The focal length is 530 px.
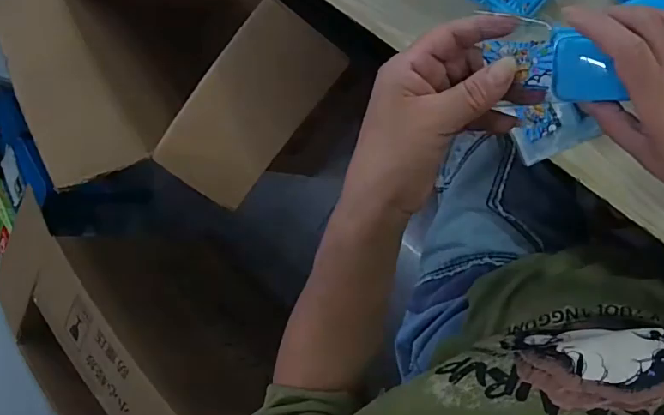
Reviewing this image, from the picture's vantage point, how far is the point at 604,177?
1.290ft

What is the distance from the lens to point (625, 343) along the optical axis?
0.289m

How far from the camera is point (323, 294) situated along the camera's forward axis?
1.148 feet

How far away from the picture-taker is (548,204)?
20.74 inches

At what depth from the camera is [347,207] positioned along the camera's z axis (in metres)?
0.313

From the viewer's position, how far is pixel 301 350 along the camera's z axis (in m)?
0.377

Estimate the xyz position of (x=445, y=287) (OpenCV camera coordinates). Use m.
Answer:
(0.114, 0.083, 0.530)

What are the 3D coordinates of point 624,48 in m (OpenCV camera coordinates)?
(0.143, -0.078, 0.222)

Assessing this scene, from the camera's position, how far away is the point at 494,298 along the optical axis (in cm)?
44.9

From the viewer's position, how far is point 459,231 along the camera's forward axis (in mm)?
529

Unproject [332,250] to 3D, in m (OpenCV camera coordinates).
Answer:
(0.000, 0.027, 0.333)

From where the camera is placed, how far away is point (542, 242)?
49.7 centimetres
